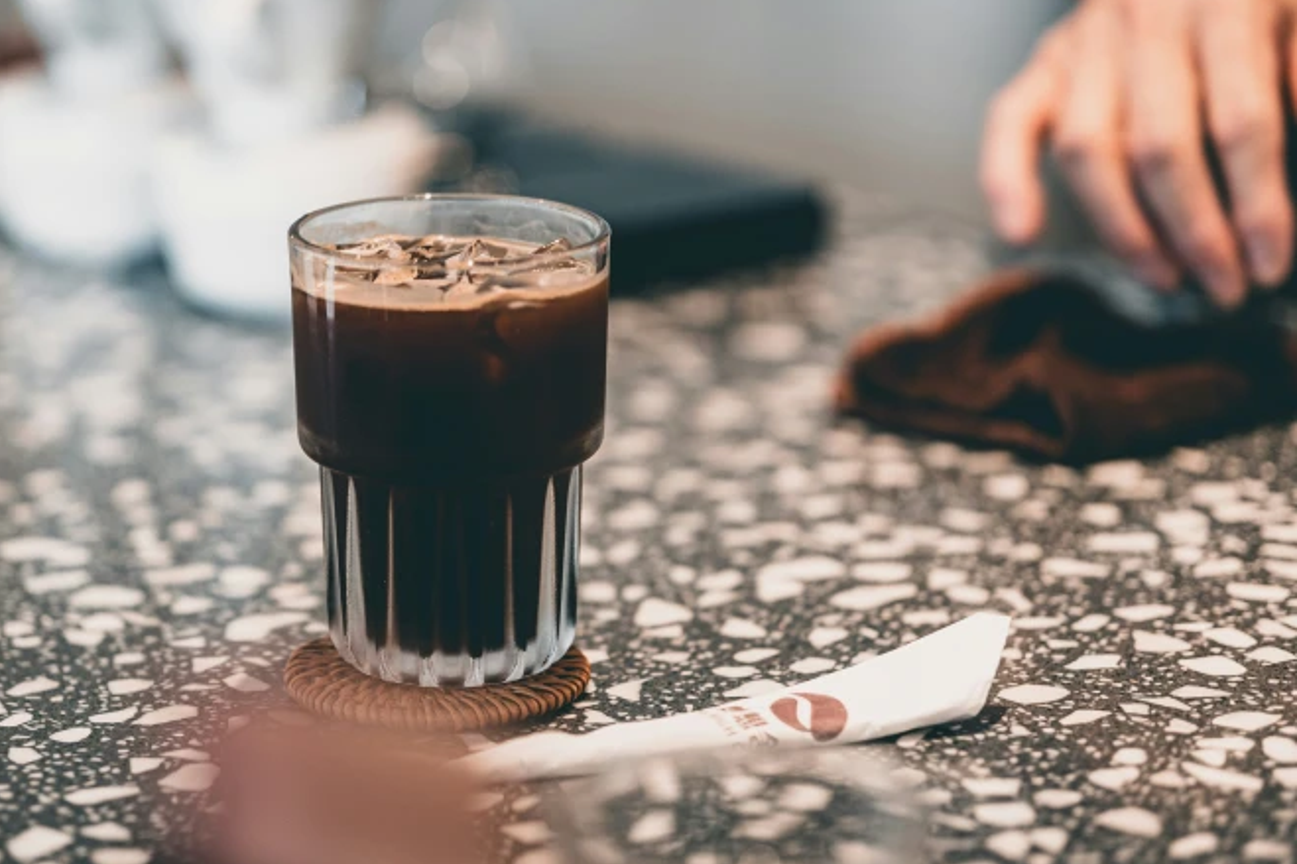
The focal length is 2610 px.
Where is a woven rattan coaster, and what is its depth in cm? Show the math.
Position in the image: (428, 705)
Opposite edges: (286, 689), (577, 697)
Apparent size = √((577 − 286)² + (697 − 689)²) = 291 px
Actual size ≈ 7.9 cm
Distance = focal length × actual size ÷ apparent size = 2610 × 7.9 ÷ 291 = 70.9 cm
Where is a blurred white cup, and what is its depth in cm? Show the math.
Position in the image: (270, 197)
Opposite edges: (166, 252), (428, 128)
Apparent size = √((428 − 166)² + (252 − 128)²) = 290 px
Actual size ≈ 11.8 cm
Distance = focal length × actual size ÷ apparent size = 2610 × 11.8 ÷ 290 = 106.2 cm
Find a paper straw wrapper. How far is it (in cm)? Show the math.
Position in the image: (792, 711)
Opposite edges: (461, 762), (996, 664)
Apparent size = √((996 − 461)² + (762 − 664)²) = 544 px
Actual size ≈ 14.5 cm
Distance = focal length × actual size ÷ apparent size = 2610 × 14.5 ÷ 544 = 69.6 cm
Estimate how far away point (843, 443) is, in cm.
92.8
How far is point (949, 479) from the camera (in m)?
0.888
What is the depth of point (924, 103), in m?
1.439
